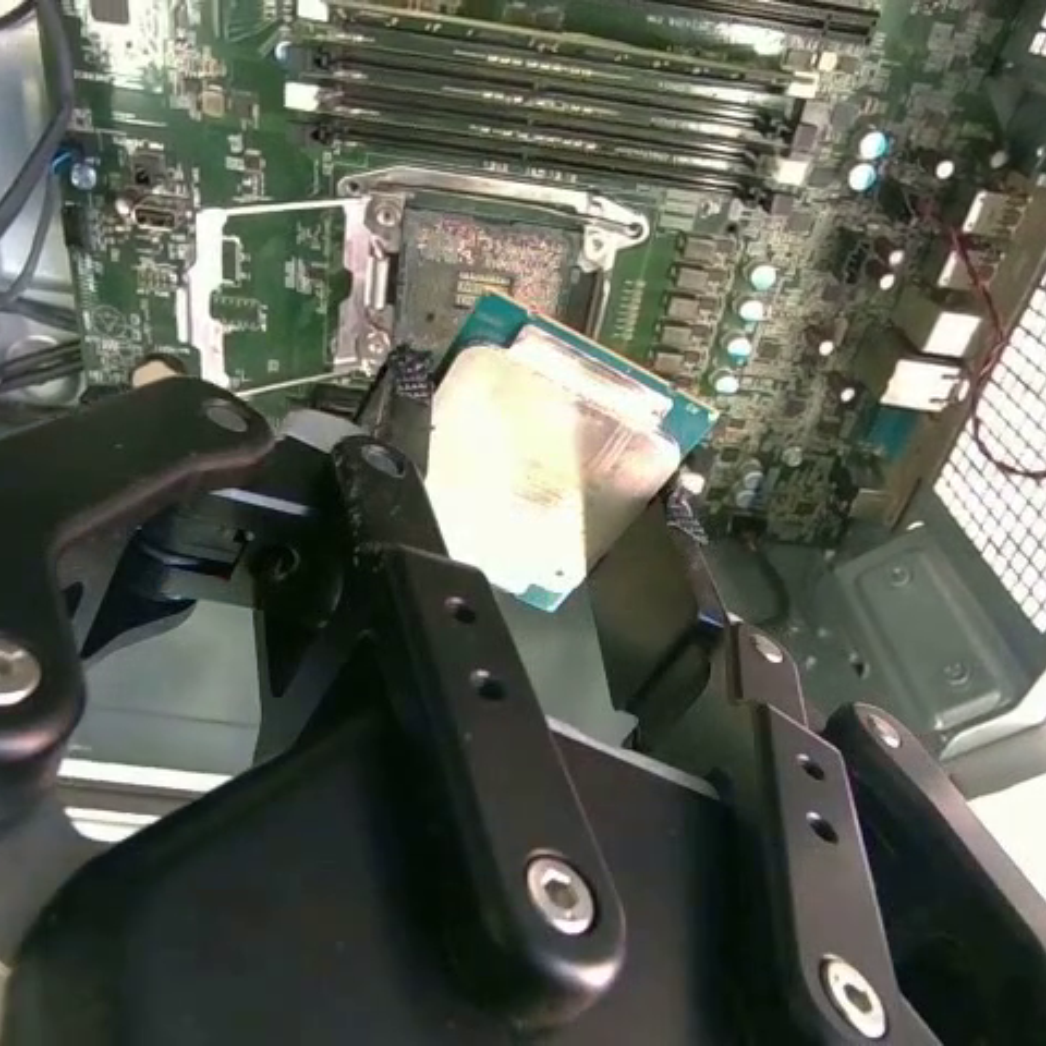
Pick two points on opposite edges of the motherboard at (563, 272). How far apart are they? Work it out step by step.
True size ≈ 30.0 cm
Edges: (75, 272), (968, 272)
Apparent size = 968 − 75 = 893 px
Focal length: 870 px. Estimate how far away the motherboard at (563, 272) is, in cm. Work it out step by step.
Distance = focal length × true size ÷ apparent size = 870 × 30.0 ÷ 893 = 29.2 cm
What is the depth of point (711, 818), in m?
0.09
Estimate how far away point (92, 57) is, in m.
0.26
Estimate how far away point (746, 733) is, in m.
0.10
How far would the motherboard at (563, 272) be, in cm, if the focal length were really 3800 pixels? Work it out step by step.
Distance = focal length × true size ÷ apparent size = 3800 × 30.0 ÷ 893 = 127.7 cm
